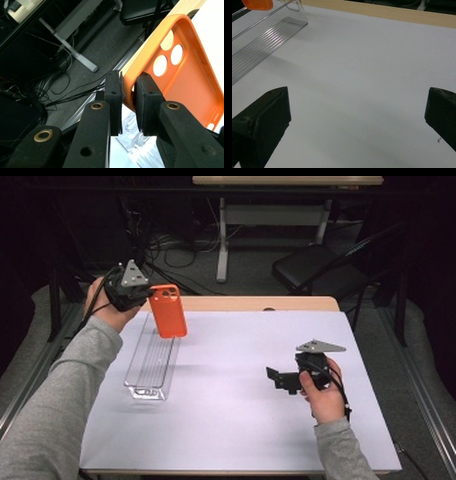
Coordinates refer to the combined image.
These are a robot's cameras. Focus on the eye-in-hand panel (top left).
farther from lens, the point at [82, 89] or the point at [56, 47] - the point at [56, 47]
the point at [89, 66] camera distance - 150 cm
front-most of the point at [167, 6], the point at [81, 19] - the point at [167, 6]
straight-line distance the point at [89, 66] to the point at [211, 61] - 127 cm
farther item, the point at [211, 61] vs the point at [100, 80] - the point at [100, 80]
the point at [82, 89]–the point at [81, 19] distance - 70 cm
